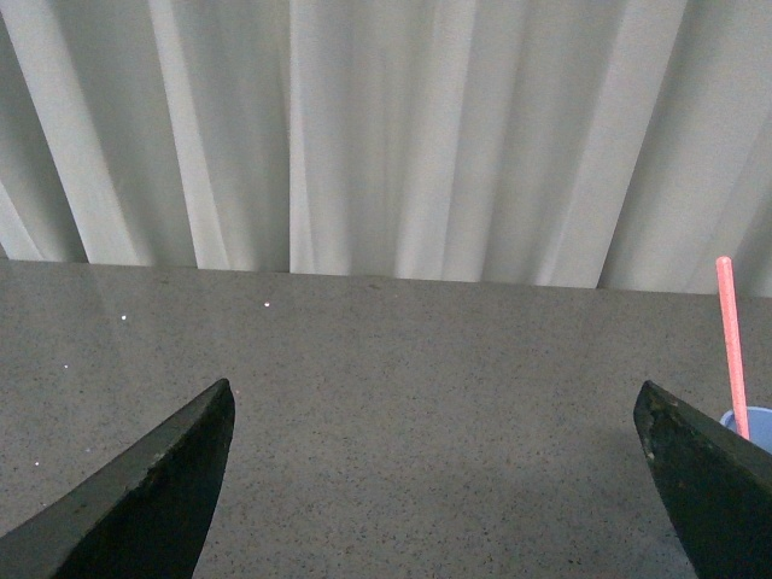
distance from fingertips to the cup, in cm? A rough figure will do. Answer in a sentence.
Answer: It's 36 centimeters.
